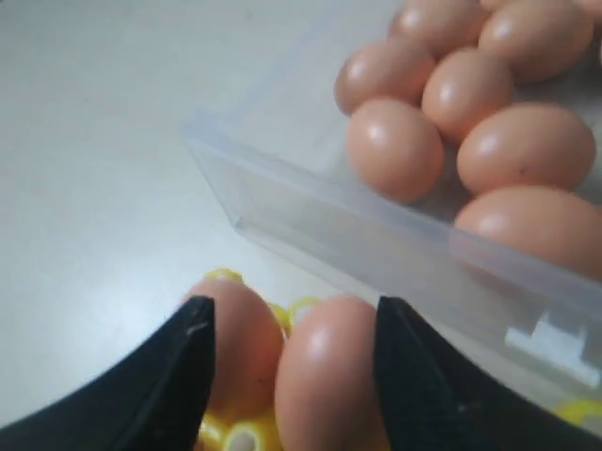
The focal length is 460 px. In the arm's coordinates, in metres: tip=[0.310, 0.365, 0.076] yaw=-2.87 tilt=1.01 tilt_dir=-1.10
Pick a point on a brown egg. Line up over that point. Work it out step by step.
Brown egg: pixel (393, 145)
Spot straight below the gripper: (320, 356)
Gap right in the picture ≈ 0.030 m
Gap up in the picture ≈ 0.103 m
Picture right, in the arm's axes = (cos(yaw), sin(yaw)) = (cos(-2.87), sin(-2.87)) = (-0.963, -0.268)
Picture up, in the arm's axes = (-sin(yaw), cos(yaw)) = (0.268, -0.963)
Move = gap right * picture right + gap up * picture up = 0.030 * (-0.963, -0.268) + 0.103 * (0.268, -0.963) = (-0.001, -0.107) m
New position = tip + move = (0.310, 0.365) + (-0.001, -0.107) = (0.309, 0.258) m
Distance to move = sqrt((-0.001)^2 + (-0.107)^2) = 0.107 m
Already lined up (within 0.02 m)? 0.107 >= 0.02, so no
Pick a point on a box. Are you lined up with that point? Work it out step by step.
Box: pixel (289, 206)
Spot straight below the gripper: (320, 356)
Gap right in the picture ≈ -0.021 m
Gap up in the picture ≈ 0.082 m
Picture right, in the arm's axes = (cos(yaw), sin(yaw)) = (cos(-2.87), sin(-2.87)) = (-0.963, -0.268)
Picture up, in the arm's axes = (-sin(yaw), cos(yaw)) = (0.268, -0.963)
Move = gap right * picture right + gap up * picture up = -0.021 * (-0.963, -0.268) + 0.082 * (0.268, -0.963) = (0.042, -0.073) m
New position = tip + move = (0.310, 0.365) + (0.042, -0.073) = (0.352, 0.292) m
Distance to move = sqrt(0.042^2 + (-0.073)^2) = 0.084 m
Lined up (within 0.02 m)? 0.084 >= 0.02, so no
